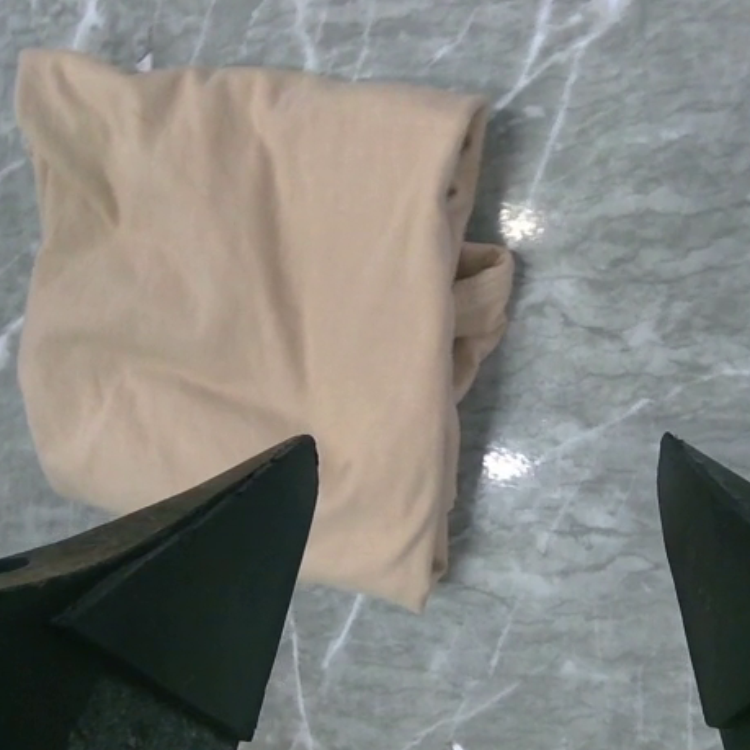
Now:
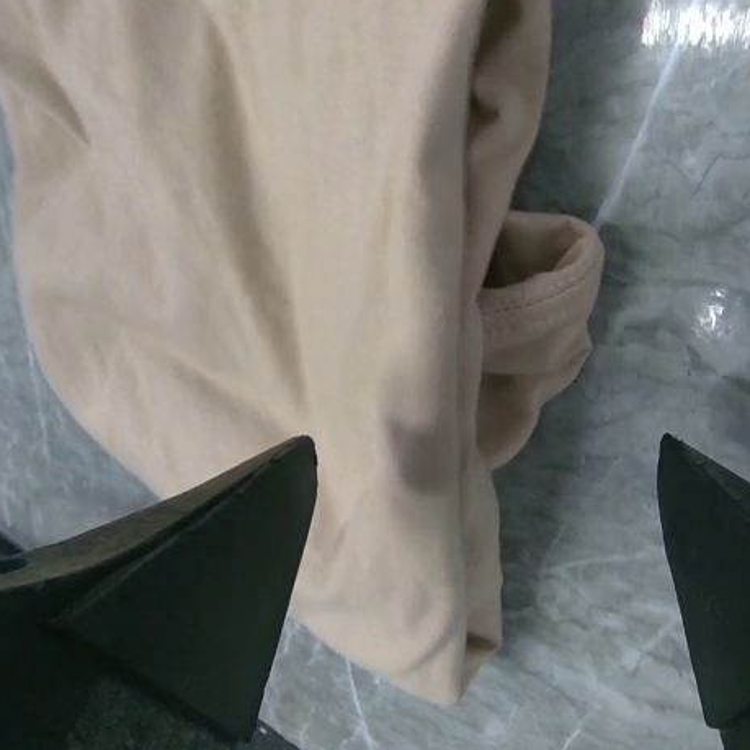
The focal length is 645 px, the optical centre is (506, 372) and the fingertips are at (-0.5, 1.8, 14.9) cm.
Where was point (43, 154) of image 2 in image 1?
[73, 233]
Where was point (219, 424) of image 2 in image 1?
[228, 421]
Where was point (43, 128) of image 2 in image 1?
[80, 213]
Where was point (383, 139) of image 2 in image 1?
[403, 197]
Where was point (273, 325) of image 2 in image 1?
[288, 333]
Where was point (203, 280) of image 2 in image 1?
[237, 302]
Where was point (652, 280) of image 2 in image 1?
[539, 278]
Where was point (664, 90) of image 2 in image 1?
[538, 183]
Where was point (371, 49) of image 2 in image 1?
[397, 152]
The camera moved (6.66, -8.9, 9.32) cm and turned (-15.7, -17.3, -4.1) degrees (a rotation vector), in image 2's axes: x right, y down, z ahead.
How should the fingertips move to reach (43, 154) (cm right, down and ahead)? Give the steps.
In image 1: (73, 233)
Lens distortion: small
Corrected for the turn = (73, 233) rotated by (15.7, 17.3, 4.1) degrees = (303, 42)
Parallax in x = 303 − 43 = 260 px
Pixels from centre = 303 − 506 = -203 px
Depth = (focal length × move right − pixels from centre × move ahead) / parallax = (645 × 6.66 − (-203) × 9.32) / 260 = (4295.7 − (-1891.96)) / 260 = 6187.66 / 260 = 23.8 cm
Right of the camera ≈ -17.4 cm
Down from the camera ≈ -8.2 cm
Offset = (right, down, depth) − fingertips = (-17.4, -8.2, 23.8) − (-0.5, 1.8, 14.9) = (-16.9, -10.0, 8.9) cm
If I closed now, would that point be between the fingertips? no
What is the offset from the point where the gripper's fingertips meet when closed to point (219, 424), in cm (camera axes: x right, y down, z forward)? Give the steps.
In image 1: (228, 421)
Lens distortion: small
Corrected for the turn = (228, 421) rotated by (15.7, 17.3, 4.1) degrees = (439, 232)
Parallax in x = 439 − 219 = 220 px
Pixels from centre = 439 − 506 = -67 px
Depth = (focal length × move right − pixels from centre × move ahead) / parallax = (645 × 6.66 − (-67) × 9.32) / 220 = (4295.7 − (-624.44)) / 220 = 4920.14 / 220 = 22.4 cm
Right of the camera = (x − centre x) × depth / focal length = (219 − 506) × 22.4 / 645 = -10.0 cm
Down from the camera = (y − centre y) × depth / focal length = (424 − 372) × 22.4 / 645 = 1.8 cm
Offset = (right, down, depth) − fingertips = (-10.0, 1.8, 22.4) − (-0.5, 1.8, 14.9) = (-9.5, 0.0, 7.5) cm
If I closed now, would that point be between the fingertips? no
